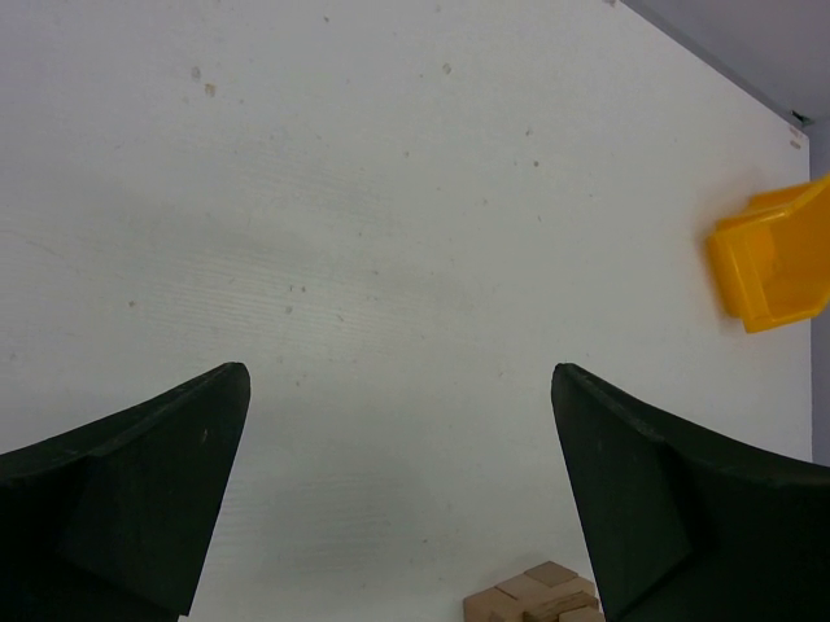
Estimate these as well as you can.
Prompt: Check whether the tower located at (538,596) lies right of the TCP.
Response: yep

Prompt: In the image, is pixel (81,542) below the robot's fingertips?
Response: yep

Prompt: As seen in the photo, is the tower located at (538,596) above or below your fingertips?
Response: below

